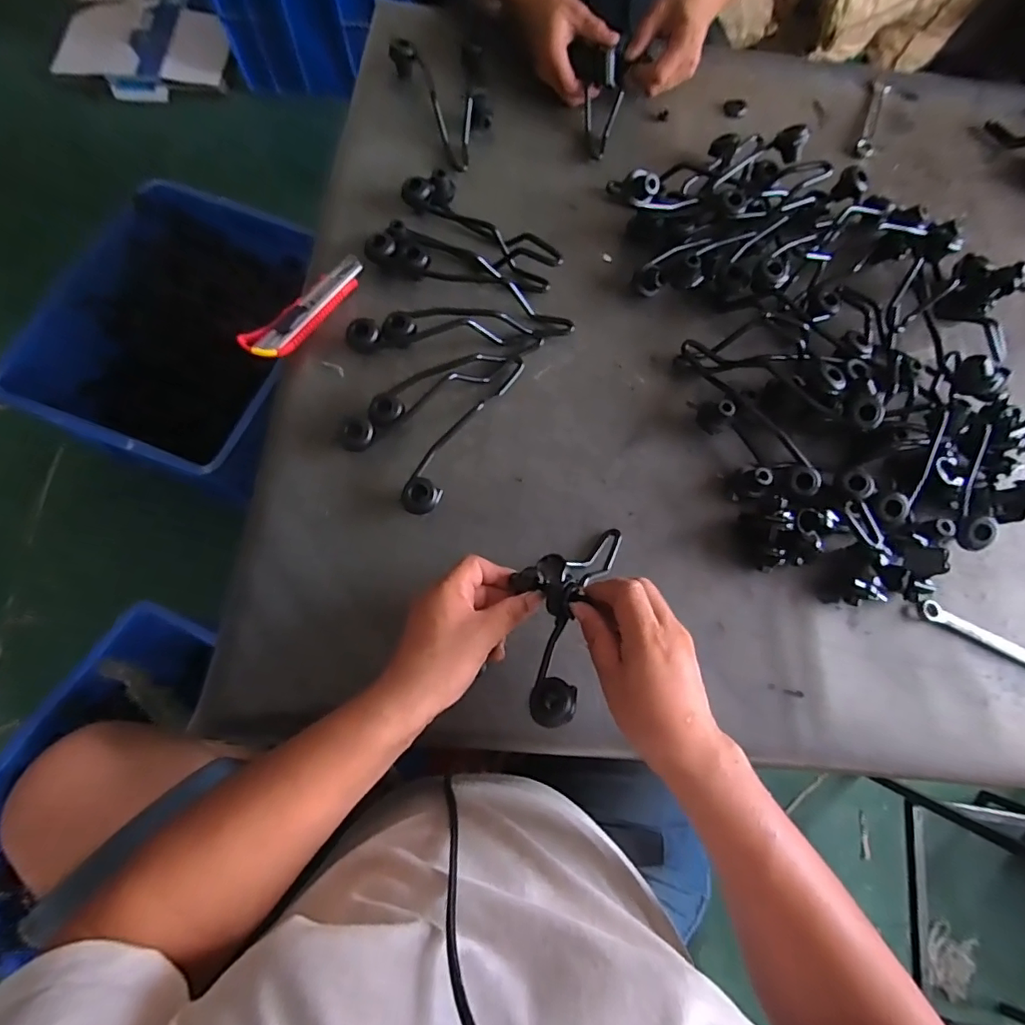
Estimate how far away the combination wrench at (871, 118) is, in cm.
69.2
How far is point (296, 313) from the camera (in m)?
0.527
